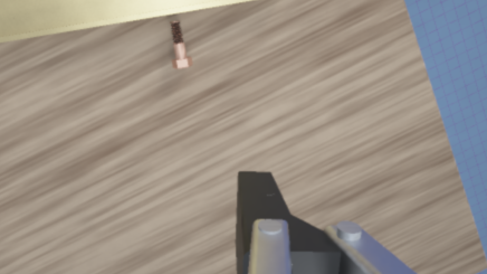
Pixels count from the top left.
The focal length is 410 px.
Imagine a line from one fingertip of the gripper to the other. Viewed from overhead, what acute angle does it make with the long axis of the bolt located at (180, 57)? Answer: 80°
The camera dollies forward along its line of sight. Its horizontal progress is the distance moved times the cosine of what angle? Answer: 70°
